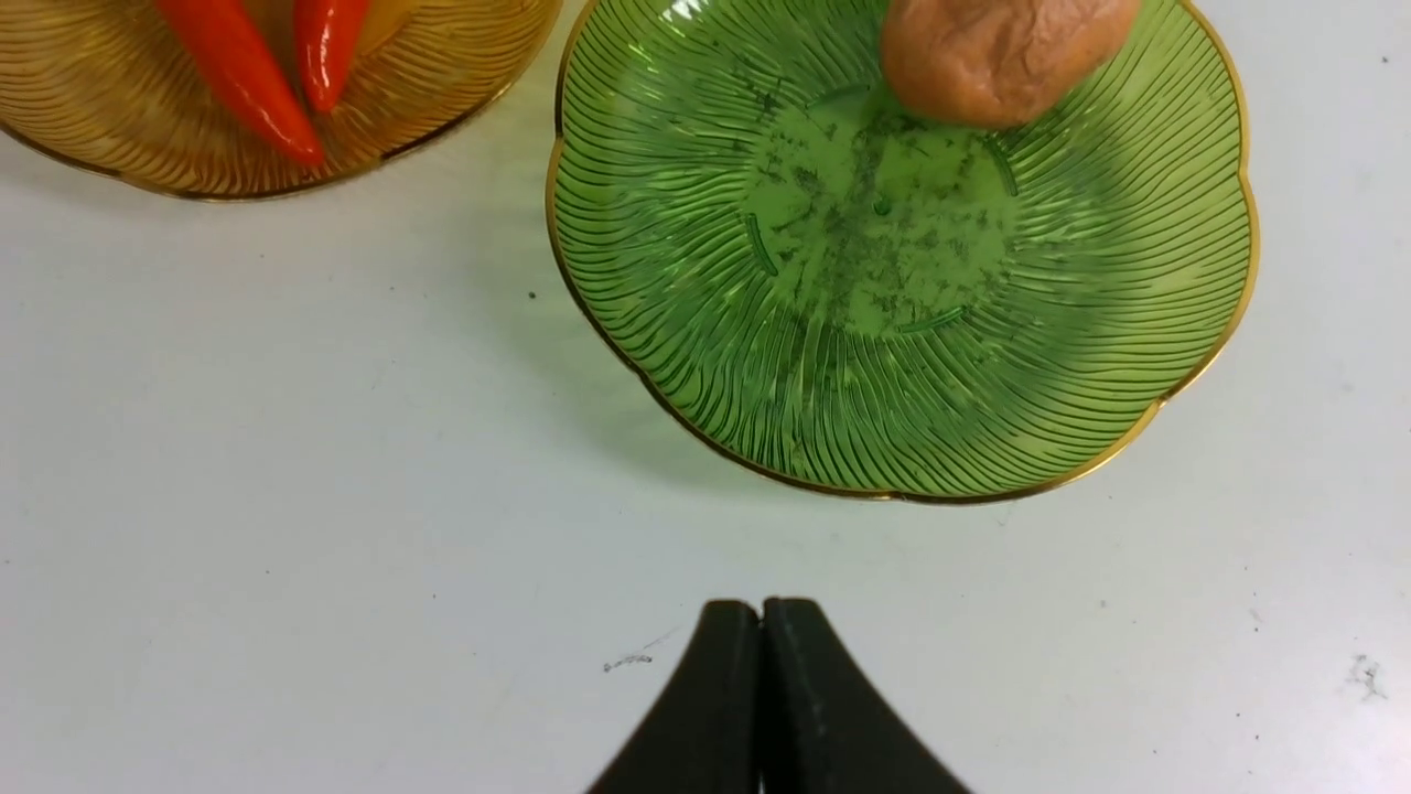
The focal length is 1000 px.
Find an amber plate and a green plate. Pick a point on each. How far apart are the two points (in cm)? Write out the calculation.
Amber plate: at (110, 108), depth ≈ 38.0 cm
Green plate: at (908, 299), depth ≈ 38.3 cm
Gap in the image plane ≈ 31.1 cm
Depth gap = 38.3 - 38.0 = 0.3 cm
Distance = √(gap in the image plane² + depth gap²) = √(31.1² + 0.3²) = 31.1 cm
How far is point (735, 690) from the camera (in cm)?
9.2
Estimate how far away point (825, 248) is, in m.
0.39
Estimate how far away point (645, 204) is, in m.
0.38
